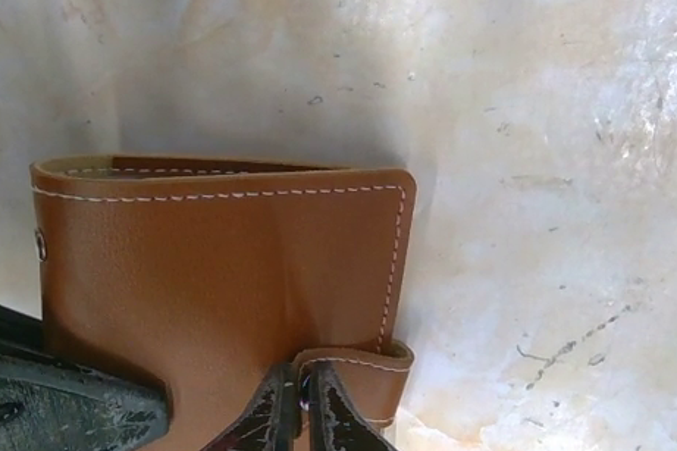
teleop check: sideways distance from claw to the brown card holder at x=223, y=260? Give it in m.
0.016 m left
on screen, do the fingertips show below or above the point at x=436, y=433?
above
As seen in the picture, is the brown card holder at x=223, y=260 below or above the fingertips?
above
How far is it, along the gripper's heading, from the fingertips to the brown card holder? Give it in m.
0.009 m
